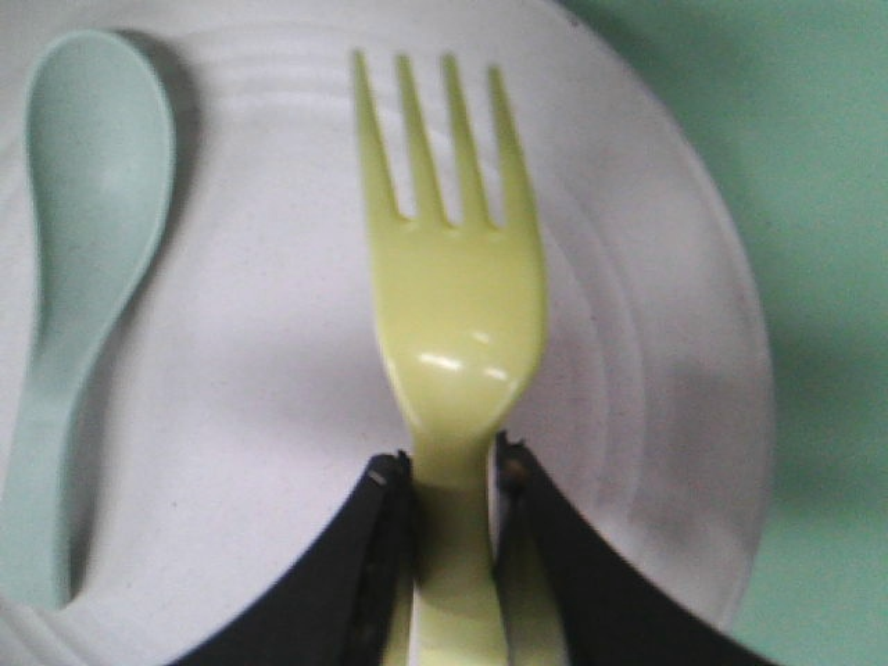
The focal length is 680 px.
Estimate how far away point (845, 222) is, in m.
0.170
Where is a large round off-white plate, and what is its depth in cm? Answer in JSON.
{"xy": [239, 408], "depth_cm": 18.1}
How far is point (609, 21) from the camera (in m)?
0.167
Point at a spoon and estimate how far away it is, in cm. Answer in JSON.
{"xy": [100, 139], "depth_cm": 15.9}
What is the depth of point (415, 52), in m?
0.155
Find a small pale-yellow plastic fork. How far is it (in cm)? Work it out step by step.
Position in the image: (458, 287)
Endpoints: (386, 364), (541, 349)
Apparent span = √((541 − 386)² + (364 − 349)²) = 156 px
Actual span ≈ 2.5 cm
Depth = focal length × actual span ÷ apparent span = 680 × 2.5 ÷ 156 = 10.9 cm
